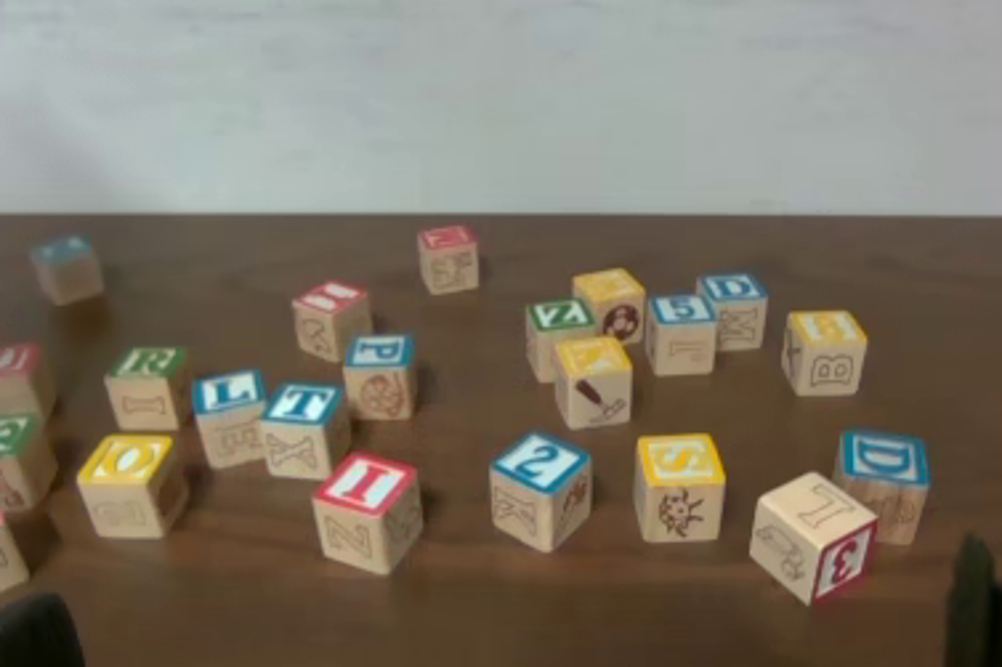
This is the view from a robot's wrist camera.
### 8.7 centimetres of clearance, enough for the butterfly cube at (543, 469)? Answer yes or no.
Yes

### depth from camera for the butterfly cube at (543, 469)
0.329 metres.

